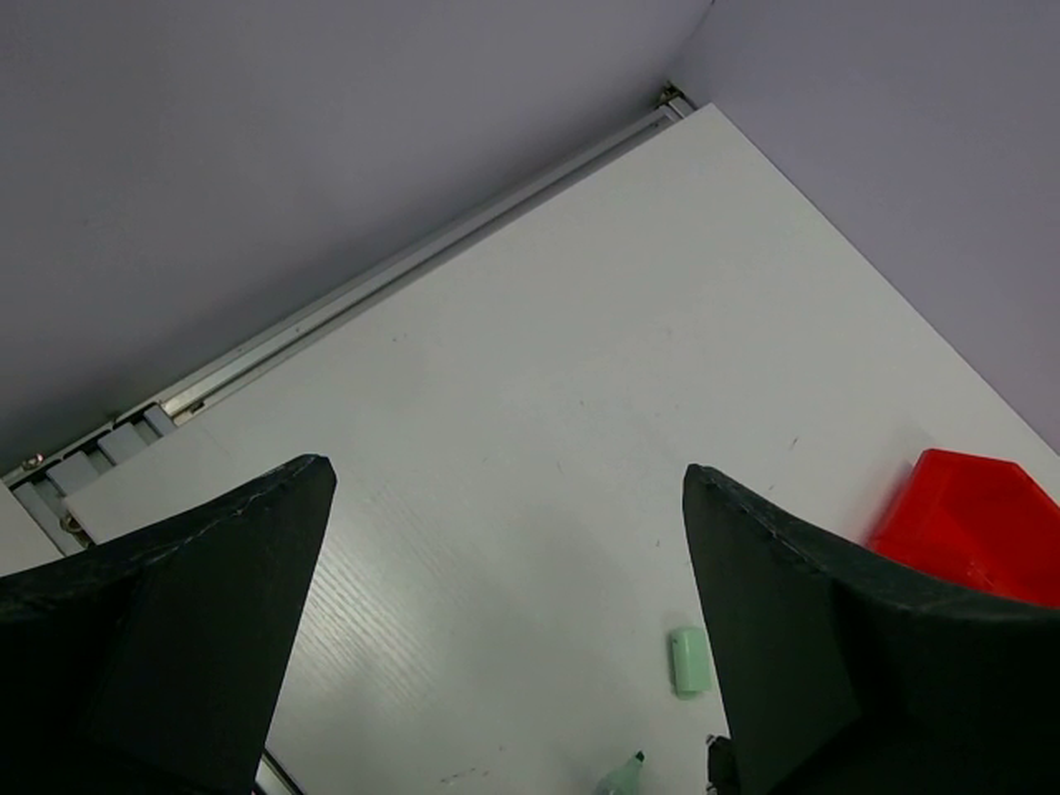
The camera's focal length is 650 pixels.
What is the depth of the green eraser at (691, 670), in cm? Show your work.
Physical size ≈ 4.3 cm
Edge pixels: (687, 627), (694, 696)
Apparent size = √((694 - 687)² + (696 - 627)²) = 69 px
Distance from the camera = focal length × physical size / apparent size = 650 × 4.3 / 69 = 40.5 cm
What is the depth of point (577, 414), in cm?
48.5
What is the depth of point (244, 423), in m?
0.401
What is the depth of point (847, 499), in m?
0.543
